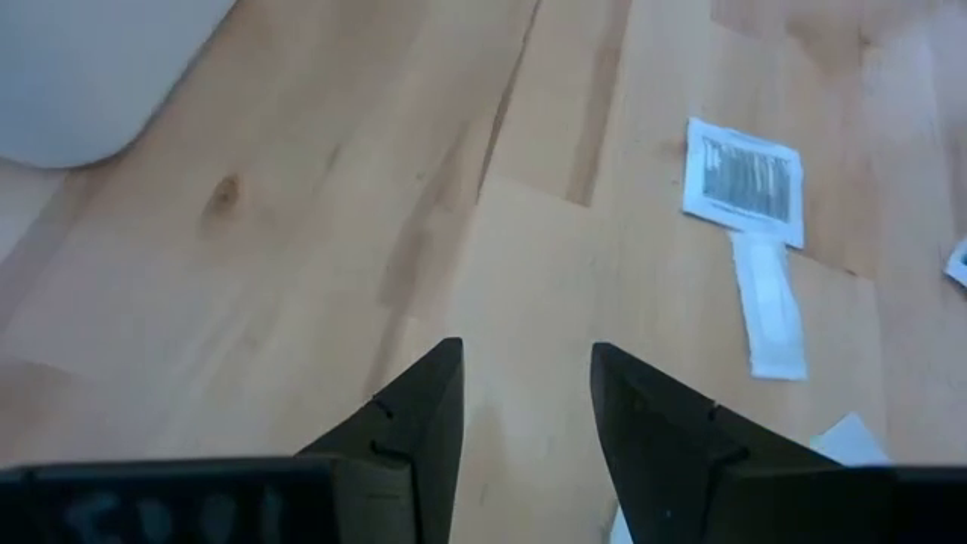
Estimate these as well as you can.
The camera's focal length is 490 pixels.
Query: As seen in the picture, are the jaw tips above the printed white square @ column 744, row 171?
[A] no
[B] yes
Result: A
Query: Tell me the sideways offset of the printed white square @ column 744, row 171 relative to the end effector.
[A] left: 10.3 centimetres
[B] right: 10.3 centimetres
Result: B
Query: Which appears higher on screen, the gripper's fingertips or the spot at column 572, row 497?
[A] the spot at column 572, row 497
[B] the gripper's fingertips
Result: B
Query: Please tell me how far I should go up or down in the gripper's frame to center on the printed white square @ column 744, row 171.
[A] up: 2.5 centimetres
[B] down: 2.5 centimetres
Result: A
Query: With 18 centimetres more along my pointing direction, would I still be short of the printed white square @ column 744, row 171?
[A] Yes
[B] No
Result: B
